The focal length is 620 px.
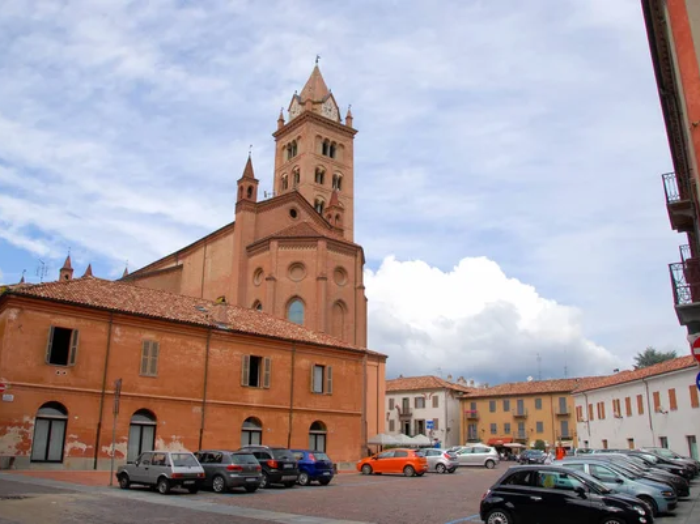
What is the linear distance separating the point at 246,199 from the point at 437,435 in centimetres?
3664

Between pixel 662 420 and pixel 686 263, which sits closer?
pixel 686 263

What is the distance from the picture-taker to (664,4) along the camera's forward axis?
16.8 metres

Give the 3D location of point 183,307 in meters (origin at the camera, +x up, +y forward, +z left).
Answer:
(-2.28, 30.86, 8.28)

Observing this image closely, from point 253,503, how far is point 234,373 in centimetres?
1345

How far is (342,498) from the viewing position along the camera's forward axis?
737 inches

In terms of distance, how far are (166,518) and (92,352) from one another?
14573mm

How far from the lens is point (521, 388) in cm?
6829

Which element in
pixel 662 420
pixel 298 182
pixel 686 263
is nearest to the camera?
pixel 686 263

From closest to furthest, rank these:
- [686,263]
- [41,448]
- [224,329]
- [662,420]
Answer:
1. [686,263]
2. [41,448]
3. [224,329]
4. [662,420]

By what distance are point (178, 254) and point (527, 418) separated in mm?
39734

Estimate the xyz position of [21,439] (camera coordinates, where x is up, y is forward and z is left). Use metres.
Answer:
(-6.69, 23.23, 12.36)

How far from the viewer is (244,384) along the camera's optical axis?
30.0 metres

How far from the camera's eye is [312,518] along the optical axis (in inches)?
553

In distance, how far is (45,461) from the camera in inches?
933

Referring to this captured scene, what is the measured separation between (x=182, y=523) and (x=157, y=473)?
7.01m

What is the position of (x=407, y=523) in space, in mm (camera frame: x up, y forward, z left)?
(-5676, 13492, -1246)

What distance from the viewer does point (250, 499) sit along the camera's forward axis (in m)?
17.7

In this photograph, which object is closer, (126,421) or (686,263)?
(686,263)

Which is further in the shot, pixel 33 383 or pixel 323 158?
pixel 323 158

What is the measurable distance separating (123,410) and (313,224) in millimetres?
28713

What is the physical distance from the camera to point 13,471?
22390 millimetres

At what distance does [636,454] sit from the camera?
27.3m
